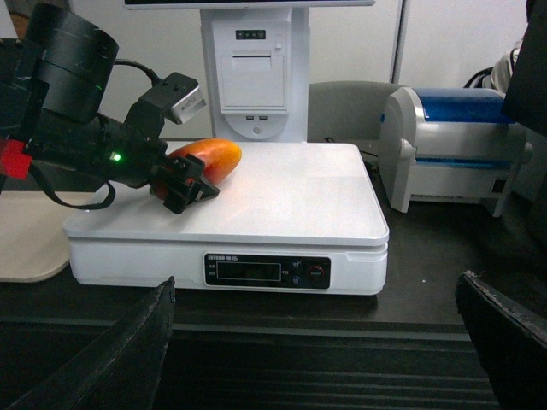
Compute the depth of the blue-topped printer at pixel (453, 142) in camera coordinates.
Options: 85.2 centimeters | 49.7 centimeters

49.7 centimeters

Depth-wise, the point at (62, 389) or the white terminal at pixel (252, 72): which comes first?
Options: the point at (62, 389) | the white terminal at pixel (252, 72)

the point at (62, 389)

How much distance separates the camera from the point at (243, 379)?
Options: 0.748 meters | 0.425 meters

0.425 meters

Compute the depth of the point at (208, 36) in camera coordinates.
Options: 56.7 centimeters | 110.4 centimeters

56.7 centimeters

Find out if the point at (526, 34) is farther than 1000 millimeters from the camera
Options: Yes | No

No

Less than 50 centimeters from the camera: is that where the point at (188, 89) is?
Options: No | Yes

Yes

